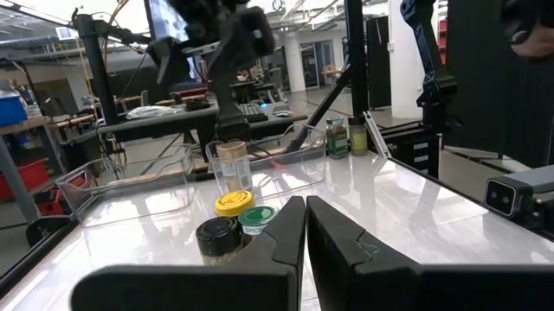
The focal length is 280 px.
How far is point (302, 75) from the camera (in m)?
4.303
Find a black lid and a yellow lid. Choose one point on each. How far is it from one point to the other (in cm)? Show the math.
Black lid: pixel (218, 232), depth ~ 28.2 cm
Yellow lid: pixel (237, 201), depth ~ 33.8 cm
Gap across the image ~ 2.5 cm
Depth gap = 33.8 - 28.2 = 5.6 cm
Total distance = sqrt(gap across the image**2 + depth gap**2) = sqrt(2.5**2 + 5.6**2) = 6.1 cm
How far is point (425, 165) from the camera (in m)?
0.876
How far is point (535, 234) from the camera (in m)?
0.363
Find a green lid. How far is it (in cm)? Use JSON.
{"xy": [258, 215], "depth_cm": 29.9}
